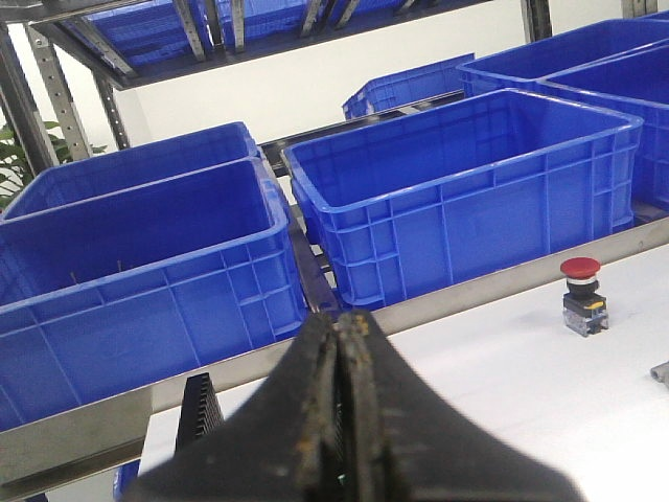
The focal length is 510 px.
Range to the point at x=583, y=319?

21.4 inches

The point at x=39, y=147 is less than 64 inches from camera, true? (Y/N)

Y

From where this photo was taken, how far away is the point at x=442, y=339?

24.1 inches

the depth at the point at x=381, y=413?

2.8 inches

